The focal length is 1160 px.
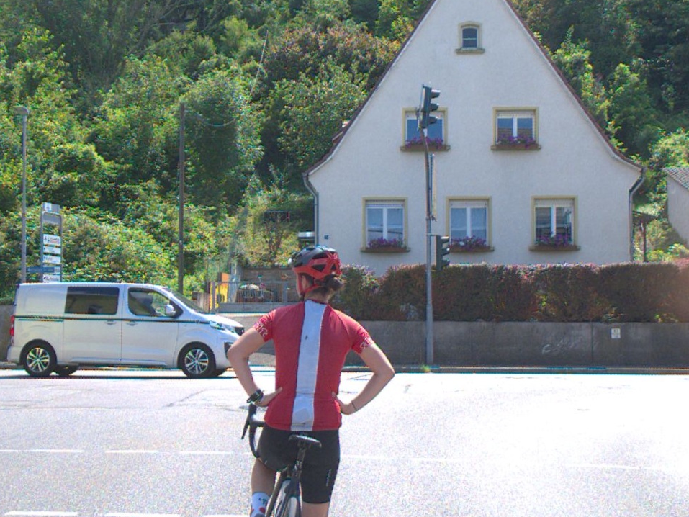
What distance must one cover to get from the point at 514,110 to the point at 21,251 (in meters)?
15.4

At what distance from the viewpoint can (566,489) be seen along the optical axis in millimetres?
9335

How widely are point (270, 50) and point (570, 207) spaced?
36780 millimetres

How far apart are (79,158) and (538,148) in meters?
18.9

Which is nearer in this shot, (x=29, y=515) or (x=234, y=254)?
(x=29, y=515)

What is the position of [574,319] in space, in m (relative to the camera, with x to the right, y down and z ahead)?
(5.94, 1.51, 30.29)

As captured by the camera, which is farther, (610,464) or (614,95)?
(614,95)

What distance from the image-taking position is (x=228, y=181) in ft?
186

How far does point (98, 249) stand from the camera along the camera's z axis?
116 feet

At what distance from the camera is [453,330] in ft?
99.6

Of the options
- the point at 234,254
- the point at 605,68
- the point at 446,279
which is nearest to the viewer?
the point at 446,279

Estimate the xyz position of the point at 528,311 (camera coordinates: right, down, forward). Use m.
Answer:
(4.76, 1.31, 30.29)

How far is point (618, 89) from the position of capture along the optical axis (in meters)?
66.8

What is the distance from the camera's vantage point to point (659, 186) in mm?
61160

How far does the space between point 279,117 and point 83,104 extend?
37.2ft

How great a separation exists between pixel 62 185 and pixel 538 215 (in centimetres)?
1857

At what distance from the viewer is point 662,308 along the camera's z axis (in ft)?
98.9

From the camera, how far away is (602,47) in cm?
7331

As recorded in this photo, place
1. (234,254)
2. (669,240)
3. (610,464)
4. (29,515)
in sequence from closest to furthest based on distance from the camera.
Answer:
(29,515)
(610,464)
(234,254)
(669,240)

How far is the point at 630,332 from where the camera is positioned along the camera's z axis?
30143 millimetres

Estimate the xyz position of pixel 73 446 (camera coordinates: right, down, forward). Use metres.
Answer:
(-2.75, 1.82, 11.64)

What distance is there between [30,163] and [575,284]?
18.8 meters
